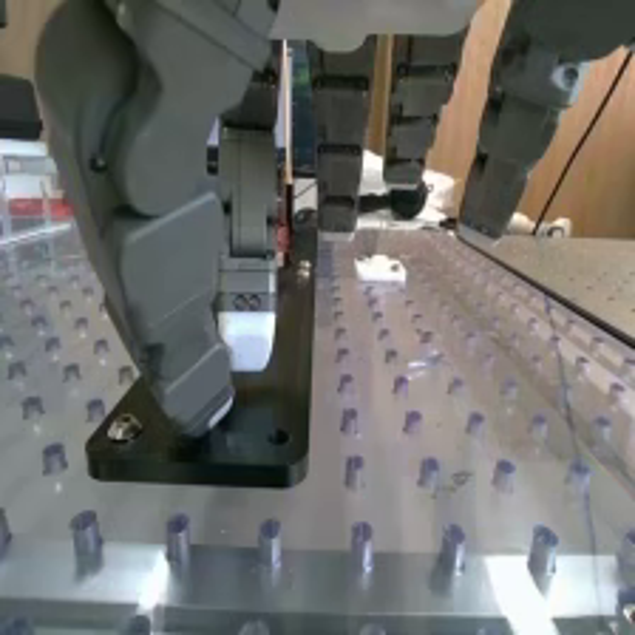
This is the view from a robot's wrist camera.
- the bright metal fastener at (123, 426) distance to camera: 4.9 inches.
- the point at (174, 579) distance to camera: 3.6 inches.
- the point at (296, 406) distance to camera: 5.4 inches.
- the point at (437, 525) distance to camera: 4.2 inches.
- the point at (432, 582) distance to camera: 3.6 inches.
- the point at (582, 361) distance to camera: 7.8 inches.
